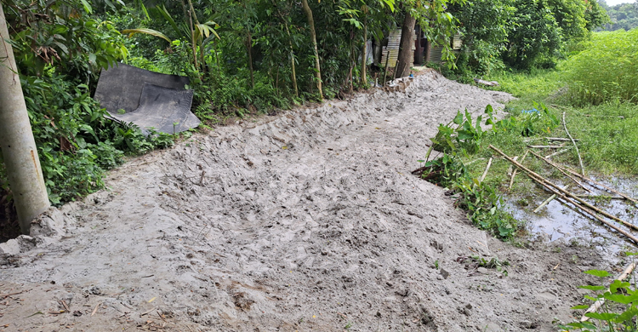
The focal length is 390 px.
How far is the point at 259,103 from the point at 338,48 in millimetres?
2628

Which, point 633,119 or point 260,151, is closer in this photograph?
point 260,151

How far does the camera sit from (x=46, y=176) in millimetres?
3332

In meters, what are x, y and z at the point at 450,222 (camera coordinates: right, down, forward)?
(1.39, 0.60, 4.13)

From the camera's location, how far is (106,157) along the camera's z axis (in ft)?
13.9

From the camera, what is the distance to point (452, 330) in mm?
2564

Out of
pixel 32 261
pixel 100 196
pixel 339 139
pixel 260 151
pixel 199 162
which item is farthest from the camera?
pixel 339 139

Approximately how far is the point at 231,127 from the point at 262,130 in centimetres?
51

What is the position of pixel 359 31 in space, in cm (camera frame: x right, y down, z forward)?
(90, -297, 866)

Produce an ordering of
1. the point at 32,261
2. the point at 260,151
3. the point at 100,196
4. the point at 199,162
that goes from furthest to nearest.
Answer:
the point at 260,151 > the point at 199,162 > the point at 100,196 > the point at 32,261

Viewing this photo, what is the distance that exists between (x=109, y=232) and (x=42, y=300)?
1034 mm

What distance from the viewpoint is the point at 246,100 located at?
653 cm

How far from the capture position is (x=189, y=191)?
14.1 ft

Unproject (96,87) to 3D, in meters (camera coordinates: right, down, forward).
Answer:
(-2.80, -0.99, 4.91)

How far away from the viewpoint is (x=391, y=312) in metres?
2.70

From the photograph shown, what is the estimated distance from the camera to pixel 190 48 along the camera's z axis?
591 cm

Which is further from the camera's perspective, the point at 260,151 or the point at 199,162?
the point at 260,151

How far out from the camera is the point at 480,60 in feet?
47.3

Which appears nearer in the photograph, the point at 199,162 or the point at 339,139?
the point at 199,162

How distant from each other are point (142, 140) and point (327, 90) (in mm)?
4418

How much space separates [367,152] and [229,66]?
10.6 ft

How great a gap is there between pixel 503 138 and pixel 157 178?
17.9 feet

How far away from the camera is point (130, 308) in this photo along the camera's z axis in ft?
7.17
